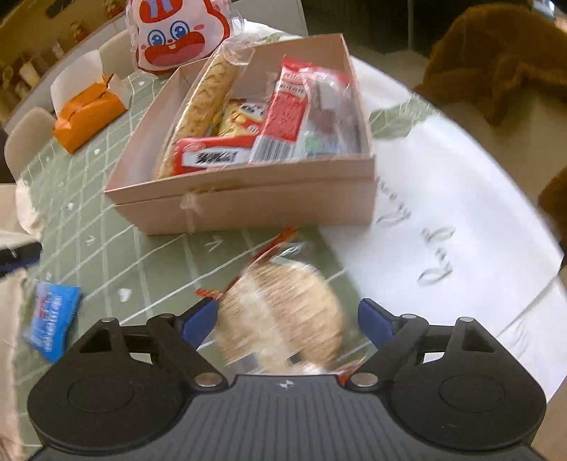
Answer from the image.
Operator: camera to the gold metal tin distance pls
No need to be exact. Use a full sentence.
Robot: The camera can't see the gold metal tin from here.
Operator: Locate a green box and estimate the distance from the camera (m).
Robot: I don't see any green box in this image.
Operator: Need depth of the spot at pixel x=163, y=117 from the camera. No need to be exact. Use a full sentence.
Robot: The distance from the camera to the spot at pixel x=163, y=117 is 0.24 m.
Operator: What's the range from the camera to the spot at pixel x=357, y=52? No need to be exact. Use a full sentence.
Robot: The depth at the spot at pixel x=357, y=52 is 1.69 m.
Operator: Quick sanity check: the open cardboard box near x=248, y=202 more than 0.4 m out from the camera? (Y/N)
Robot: N
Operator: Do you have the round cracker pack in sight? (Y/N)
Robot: Y
